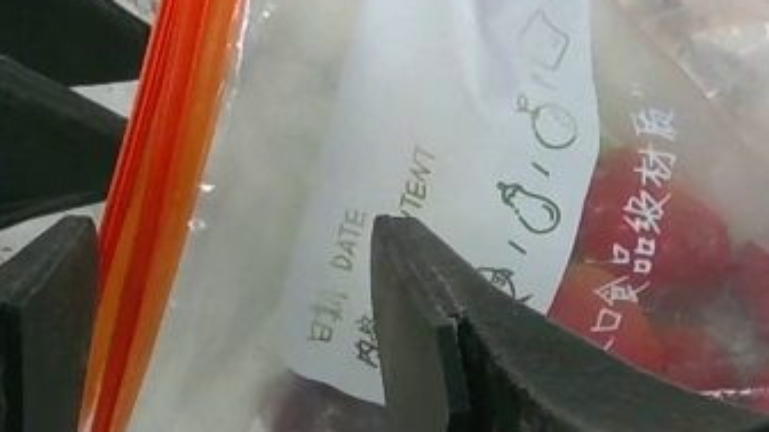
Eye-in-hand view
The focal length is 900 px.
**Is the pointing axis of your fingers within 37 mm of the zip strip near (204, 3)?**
Yes.

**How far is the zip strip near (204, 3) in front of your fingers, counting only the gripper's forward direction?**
1.3 in.

